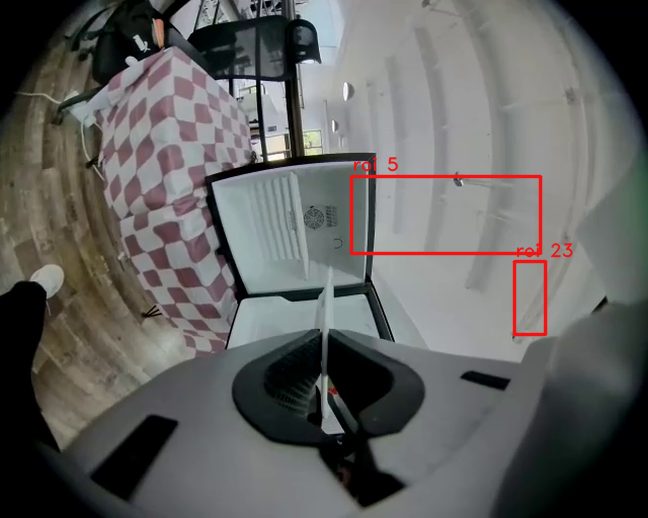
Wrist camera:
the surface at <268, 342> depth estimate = 0.082 m
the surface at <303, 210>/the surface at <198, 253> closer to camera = The surface at <198, 253>
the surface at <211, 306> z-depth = 0.388 m
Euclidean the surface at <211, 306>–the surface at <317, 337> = 0.453 m
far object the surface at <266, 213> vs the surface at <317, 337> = The surface at <266, 213>
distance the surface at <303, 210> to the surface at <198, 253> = 0.393 m
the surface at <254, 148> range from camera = 0.726 m
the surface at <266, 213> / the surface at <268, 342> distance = 0.586 m
